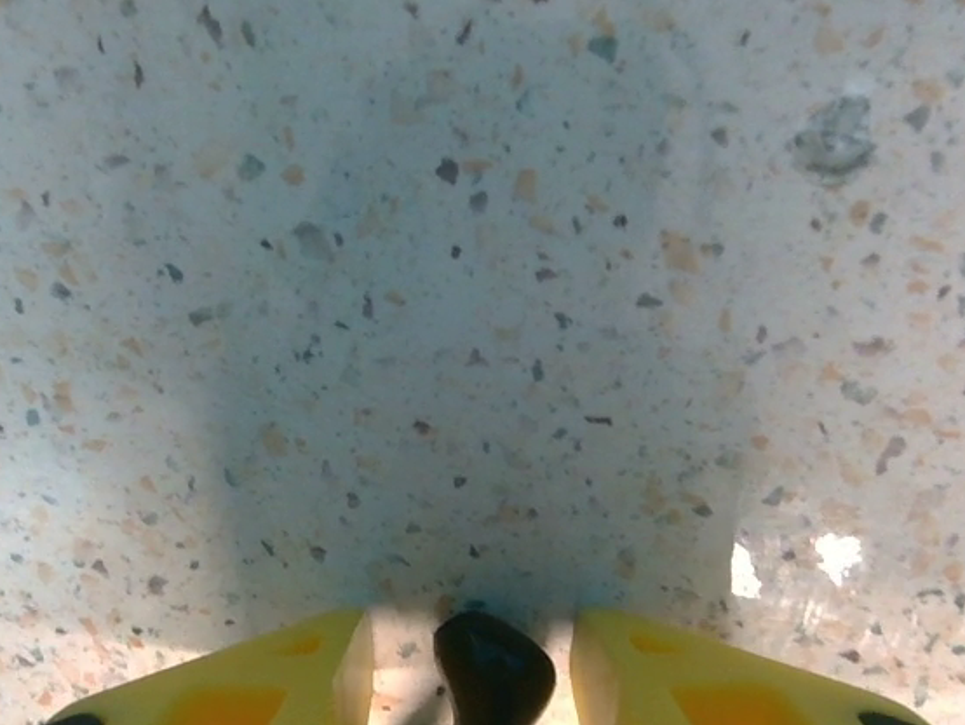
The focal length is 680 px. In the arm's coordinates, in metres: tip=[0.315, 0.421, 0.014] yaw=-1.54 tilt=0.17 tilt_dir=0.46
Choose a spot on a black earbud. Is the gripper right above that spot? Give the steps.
Black earbud: pixel (488, 694)
Where the gripper would land: (474, 643)
Gap right in the image ≈ 0.003 m
Gap up in the image ≈ 0.004 m
Image right, in the arm's axes = (cos(yaw), sin(yaw)) = (cos(-1.54), sin(-1.54)) = (0.031, -1.000)
Image up, in the arm's axes = (-sin(yaw), cos(yaw)) = (1.000, 0.031)
Move = gap right · image right + gap up · image up = 0.003 · (0.031, -1.000) + 0.004 · (1.000, 0.031) = (0.004, -0.003) m
Target = tip + move = (0.315, 0.421) + (0.004, -0.003) = (0.319, 0.418) m
Length of the move = √(0.004² + (-0.003)²) = 0.005 m
Lined up (within 0.02 m)? 0.005 < 0.02, so yes
